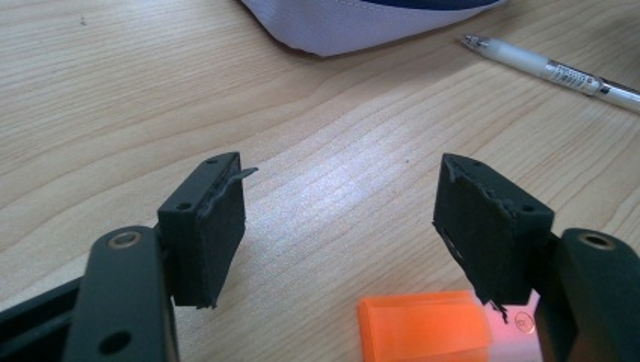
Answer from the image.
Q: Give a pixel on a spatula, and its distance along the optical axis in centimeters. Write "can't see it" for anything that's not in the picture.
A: can't see it
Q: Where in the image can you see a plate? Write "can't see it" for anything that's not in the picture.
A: can't see it
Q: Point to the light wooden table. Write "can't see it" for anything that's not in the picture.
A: (113, 91)
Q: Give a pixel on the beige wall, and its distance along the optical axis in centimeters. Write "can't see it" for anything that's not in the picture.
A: can't see it
